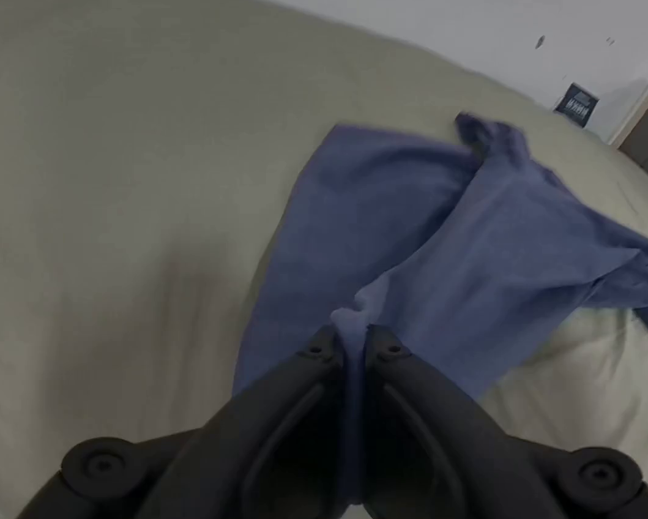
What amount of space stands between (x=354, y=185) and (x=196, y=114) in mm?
168

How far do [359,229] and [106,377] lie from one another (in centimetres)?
20.2

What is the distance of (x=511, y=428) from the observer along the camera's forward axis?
209 mm

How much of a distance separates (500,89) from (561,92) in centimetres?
38.0

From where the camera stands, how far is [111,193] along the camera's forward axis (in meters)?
0.221

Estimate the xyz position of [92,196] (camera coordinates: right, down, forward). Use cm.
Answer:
(-16.7, -3.6, 21.3)

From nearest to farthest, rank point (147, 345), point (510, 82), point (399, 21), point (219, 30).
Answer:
point (147, 345)
point (219, 30)
point (399, 21)
point (510, 82)

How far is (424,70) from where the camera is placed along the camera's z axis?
2.060ft

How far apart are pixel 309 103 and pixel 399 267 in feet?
0.812

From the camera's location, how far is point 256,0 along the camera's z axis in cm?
61.2

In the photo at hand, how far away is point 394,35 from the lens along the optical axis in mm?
801

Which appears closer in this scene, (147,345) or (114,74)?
(147,345)

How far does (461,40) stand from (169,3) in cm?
78.7

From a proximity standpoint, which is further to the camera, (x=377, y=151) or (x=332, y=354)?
(x=377, y=151)

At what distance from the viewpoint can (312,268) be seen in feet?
0.783

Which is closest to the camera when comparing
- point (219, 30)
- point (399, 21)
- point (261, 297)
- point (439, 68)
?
point (261, 297)

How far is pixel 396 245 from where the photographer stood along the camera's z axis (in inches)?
10.57

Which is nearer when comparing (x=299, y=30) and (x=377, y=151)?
(x=377, y=151)

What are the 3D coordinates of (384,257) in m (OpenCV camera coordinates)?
(0.045, -0.001, 0.259)

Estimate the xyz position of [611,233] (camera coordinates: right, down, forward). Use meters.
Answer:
(0.356, -0.013, 0.334)

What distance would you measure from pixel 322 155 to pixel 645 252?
0.420m

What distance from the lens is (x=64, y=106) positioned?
246 mm

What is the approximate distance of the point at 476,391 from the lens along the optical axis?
0.215m
